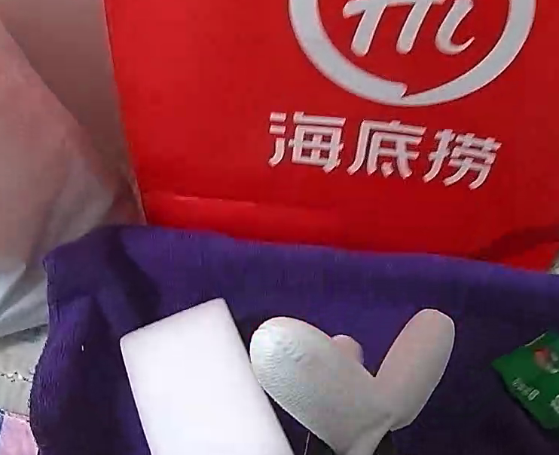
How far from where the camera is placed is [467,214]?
0.205 meters

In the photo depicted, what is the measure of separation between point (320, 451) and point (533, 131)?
154 millimetres

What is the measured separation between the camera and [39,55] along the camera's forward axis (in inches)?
9.64

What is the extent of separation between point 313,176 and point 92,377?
126 mm

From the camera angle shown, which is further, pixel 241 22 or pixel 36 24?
pixel 36 24

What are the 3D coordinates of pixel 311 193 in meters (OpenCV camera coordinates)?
(0.014, -0.015, 0.209)

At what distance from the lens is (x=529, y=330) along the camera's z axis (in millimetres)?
221

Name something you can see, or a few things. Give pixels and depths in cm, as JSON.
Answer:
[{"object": "red paper bag", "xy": [401, 30], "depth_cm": 15.1}, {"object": "white sponge block", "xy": [205, 407], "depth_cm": 16.0}, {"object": "white glove", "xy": [348, 377], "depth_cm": 10.4}, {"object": "purple towel", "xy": [220, 287], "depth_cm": 22.0}]

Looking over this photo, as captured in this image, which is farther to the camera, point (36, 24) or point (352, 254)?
point (36, 24)

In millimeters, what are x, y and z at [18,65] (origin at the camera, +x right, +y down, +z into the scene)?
(-119, -79, 178)

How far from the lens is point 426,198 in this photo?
0.661ft

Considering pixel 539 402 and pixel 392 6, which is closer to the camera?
pixel 392 6

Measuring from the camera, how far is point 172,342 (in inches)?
7.09

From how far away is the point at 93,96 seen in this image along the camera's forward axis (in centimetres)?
22.6

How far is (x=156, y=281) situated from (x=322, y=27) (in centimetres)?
13.5

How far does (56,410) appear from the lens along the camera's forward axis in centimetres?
15.5

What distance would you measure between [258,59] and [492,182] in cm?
11.3

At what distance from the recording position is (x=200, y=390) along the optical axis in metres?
0.165
